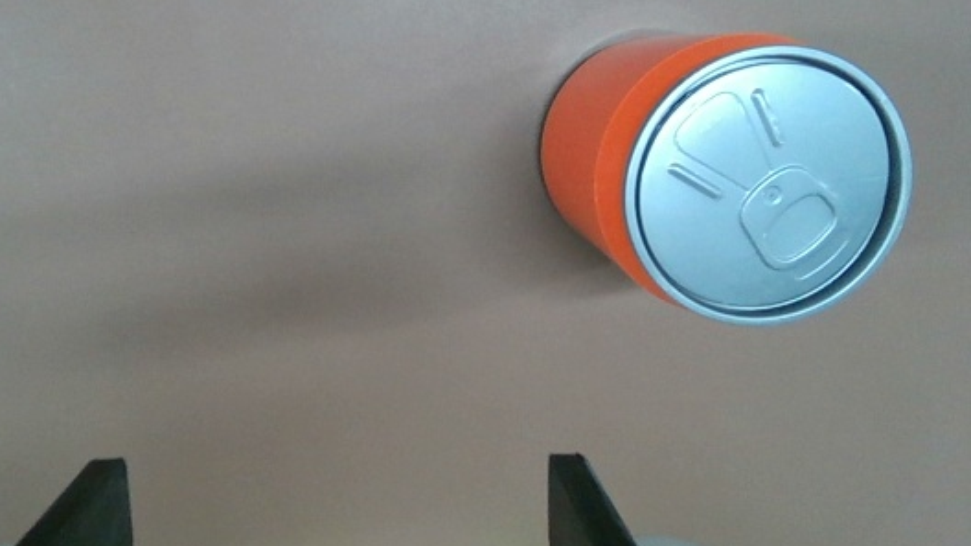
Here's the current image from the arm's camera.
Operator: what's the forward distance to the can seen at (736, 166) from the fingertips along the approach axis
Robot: 25.0cm
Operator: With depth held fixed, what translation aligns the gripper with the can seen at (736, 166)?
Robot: right: 21.5cm and up: 5.4cm
